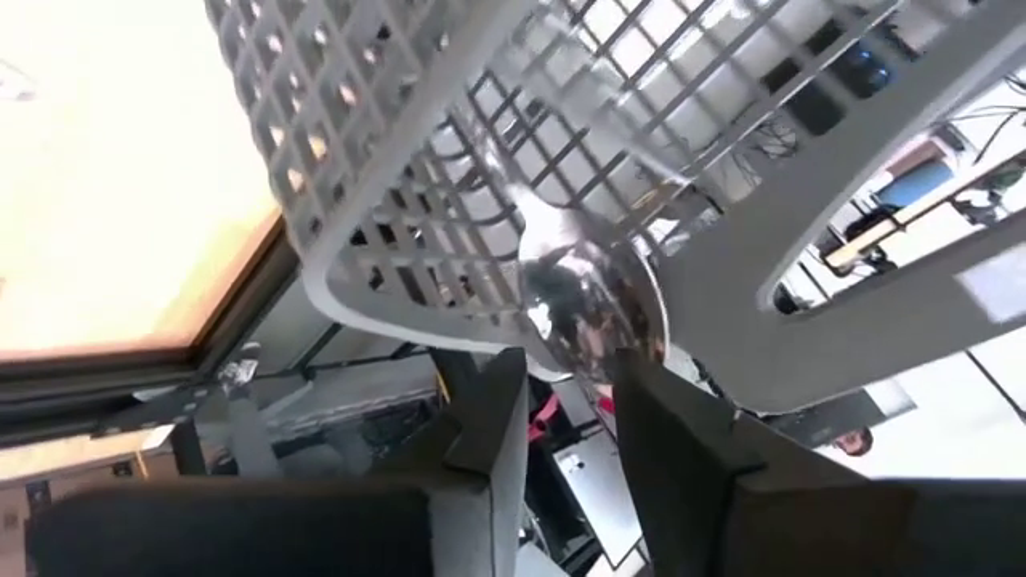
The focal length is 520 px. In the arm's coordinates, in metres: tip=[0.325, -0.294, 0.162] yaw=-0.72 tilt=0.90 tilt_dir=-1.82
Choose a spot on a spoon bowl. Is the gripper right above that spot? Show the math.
Spoon bowl: at (592, 305)
Spot straight below the gripper: above the image
Error right in the image ≈ 0.019 m
Error up in the image ≈ -0.016 m
Image right, in the arm's axes = (cos(yaw), sin(yaw)) = (cos(-0.72), sin(-0.72)) = (0.752, -0.659)
Image up, in the arm's axes = (-sin(yaw), cos(yaw)) = (0.659, 0.752)
Move = error right × image right + error up × image up = 0.019 × (0.752, -0.659) + (-0.016) × (0.659, 0.752) = (0.004, -0.025) m
Goal = tip + move = (0.325, -0.294) + (0.004, -0.025) = (0.329, -0.319) m
Distance to move = √(0.004² + (-0.025)²) = 0.025 m
Lined up (within 0.02 m)? 0.025 ≥ 0.02, so no
